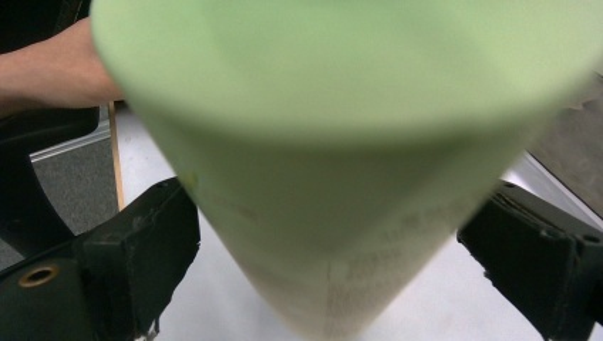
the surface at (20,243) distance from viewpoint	0.385 metres
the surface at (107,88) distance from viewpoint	0.240 metres
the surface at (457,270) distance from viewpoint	0.196 metres
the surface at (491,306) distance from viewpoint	0.183 metres
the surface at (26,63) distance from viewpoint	0.233 metres
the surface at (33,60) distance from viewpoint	0.233 metres
